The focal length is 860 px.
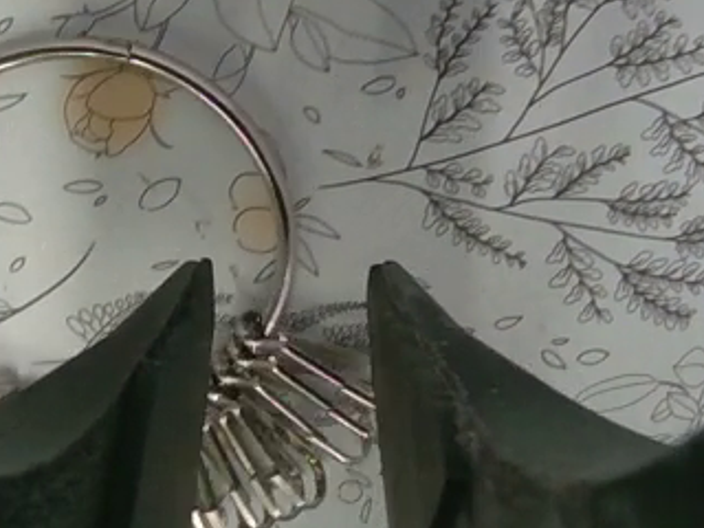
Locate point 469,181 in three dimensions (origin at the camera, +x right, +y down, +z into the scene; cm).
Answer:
(2.4, -1.7, 17.6)

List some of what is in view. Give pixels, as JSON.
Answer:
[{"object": "keyring", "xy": [115, 45]}]

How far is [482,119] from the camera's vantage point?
0.171m

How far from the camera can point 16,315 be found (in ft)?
0.583

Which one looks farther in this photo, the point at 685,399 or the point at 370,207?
the point at 685,399

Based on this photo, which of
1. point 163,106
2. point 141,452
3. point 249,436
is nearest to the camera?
point 141,452

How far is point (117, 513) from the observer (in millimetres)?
83

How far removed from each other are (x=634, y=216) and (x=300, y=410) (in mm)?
82

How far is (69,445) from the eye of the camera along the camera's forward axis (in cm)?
7.3

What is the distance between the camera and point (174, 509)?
0.120 metres

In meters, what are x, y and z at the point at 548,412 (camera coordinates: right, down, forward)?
(0.019, 0.014, 0.087)

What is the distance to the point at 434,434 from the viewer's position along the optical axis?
9.8cm

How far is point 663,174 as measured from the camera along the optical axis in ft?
0.589

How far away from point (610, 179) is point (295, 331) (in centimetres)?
7.2

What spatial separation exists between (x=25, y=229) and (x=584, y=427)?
0.412ft

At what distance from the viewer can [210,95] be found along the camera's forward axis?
0.163 m

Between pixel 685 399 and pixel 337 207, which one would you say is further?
pixel 685 399
